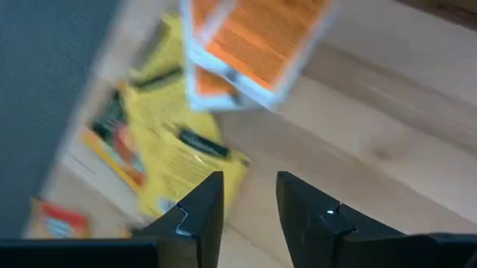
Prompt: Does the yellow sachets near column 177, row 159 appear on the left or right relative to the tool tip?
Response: Left.

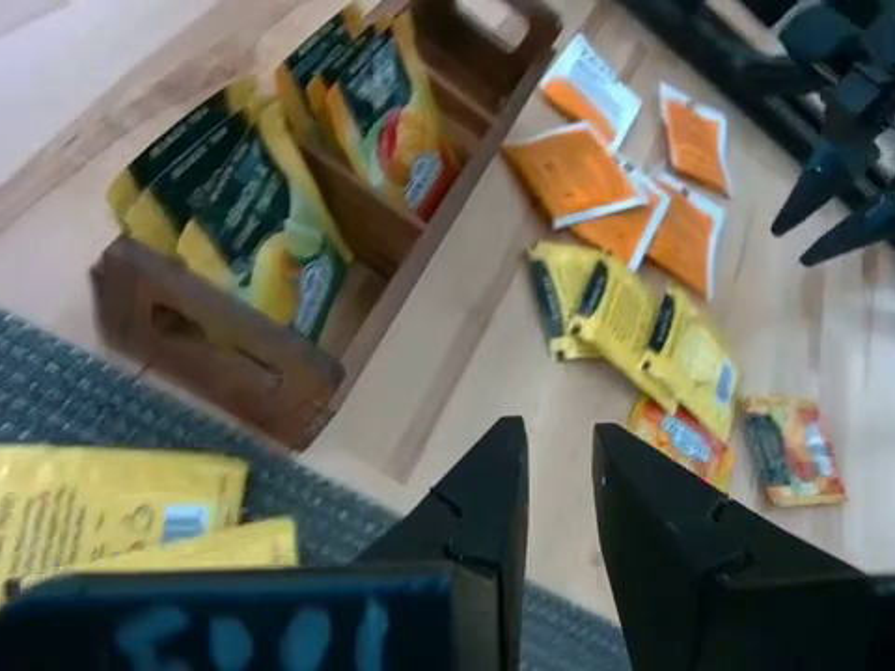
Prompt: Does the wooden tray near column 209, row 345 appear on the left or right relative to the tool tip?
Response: Left.

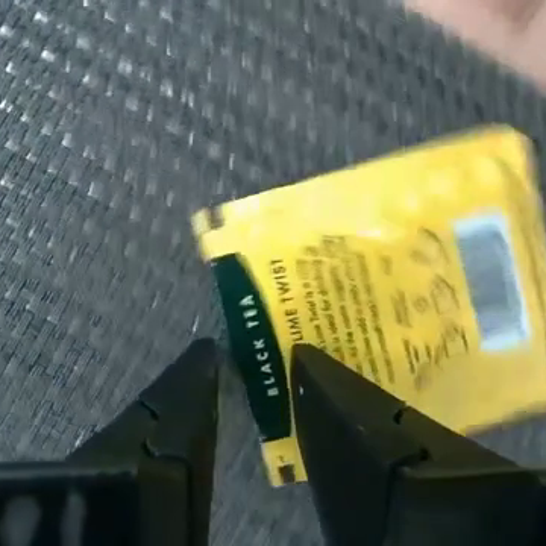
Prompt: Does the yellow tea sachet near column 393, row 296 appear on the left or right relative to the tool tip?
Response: Right.

